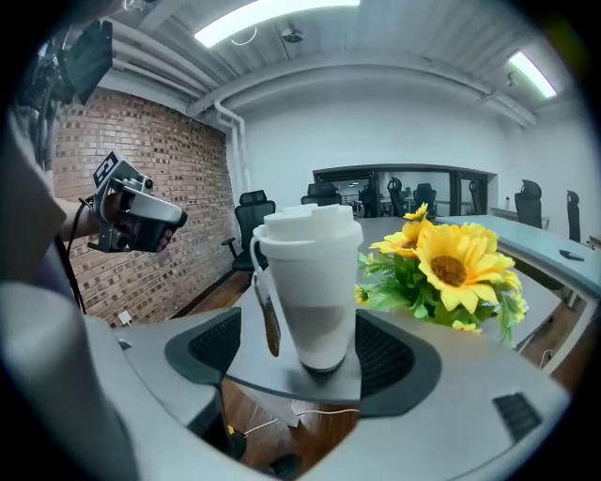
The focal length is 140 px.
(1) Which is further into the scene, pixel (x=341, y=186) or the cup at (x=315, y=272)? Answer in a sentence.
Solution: Of the pair pixel (x=341, y=186) and the cup at (x=315, y=272), the one farther out is pixel (x=341, y=186).
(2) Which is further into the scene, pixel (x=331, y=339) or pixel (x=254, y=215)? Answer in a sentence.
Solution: Of the pair pixel (x=331, y=339) and pixel (x=254, y=215), the one farther out is pixel (x=254, y=215).
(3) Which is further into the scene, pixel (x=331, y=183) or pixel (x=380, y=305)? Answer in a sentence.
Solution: Of the pair pixel (x=331, y=183) and pixel (x=380, y=305), the one farther out is pixel (x=331, y=183).
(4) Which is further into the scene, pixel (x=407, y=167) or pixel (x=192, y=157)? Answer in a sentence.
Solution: Of the pair pixel (x=407, y=167) and pixel (x=192, y=157), the one farther out is pixel (x=407, y=167).
